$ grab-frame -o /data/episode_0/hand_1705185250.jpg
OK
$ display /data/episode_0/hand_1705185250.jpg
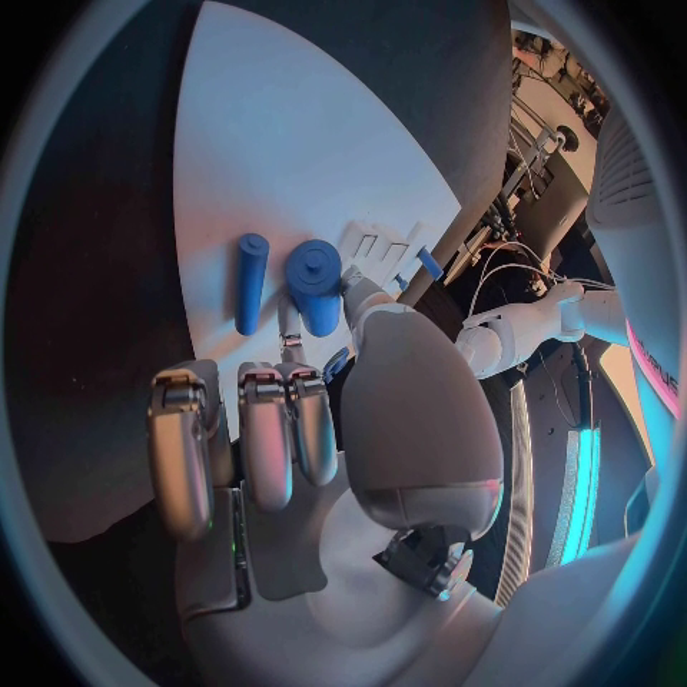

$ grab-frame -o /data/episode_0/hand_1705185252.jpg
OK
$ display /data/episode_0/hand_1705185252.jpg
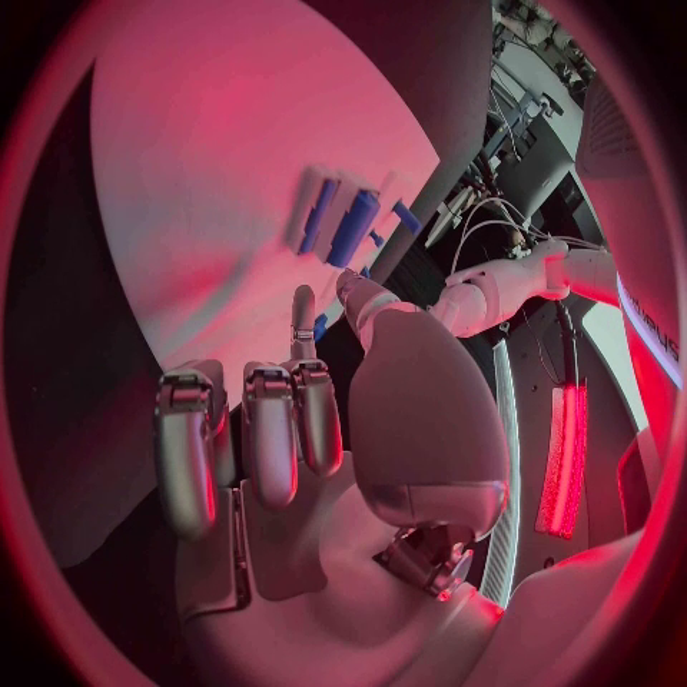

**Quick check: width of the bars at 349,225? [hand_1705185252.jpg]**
0.022 meters

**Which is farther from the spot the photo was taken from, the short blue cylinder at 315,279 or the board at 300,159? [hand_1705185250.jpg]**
the short blue cylinder

